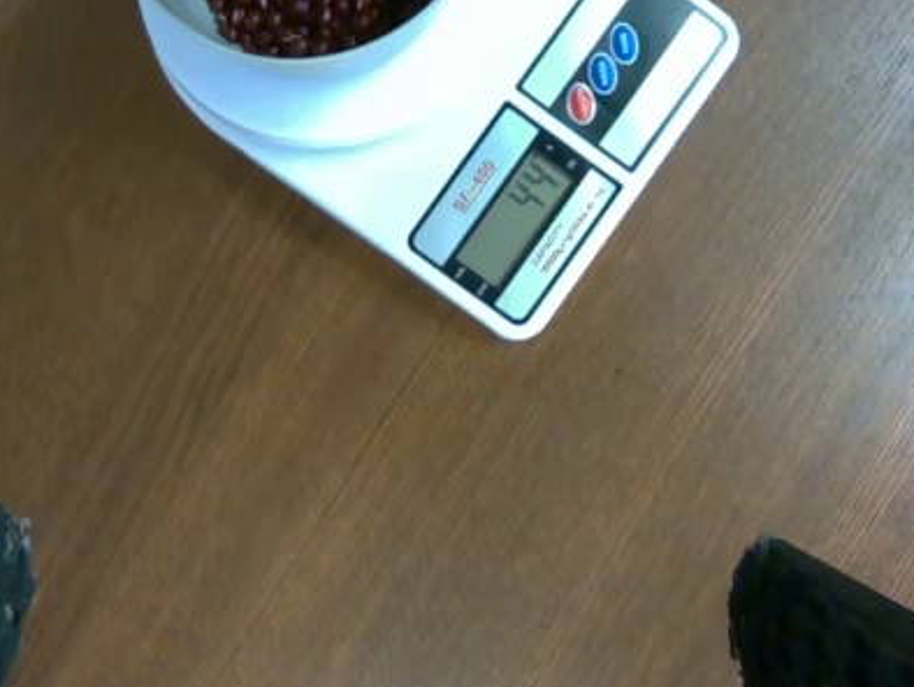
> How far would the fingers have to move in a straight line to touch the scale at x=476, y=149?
Approximately 8.5in.
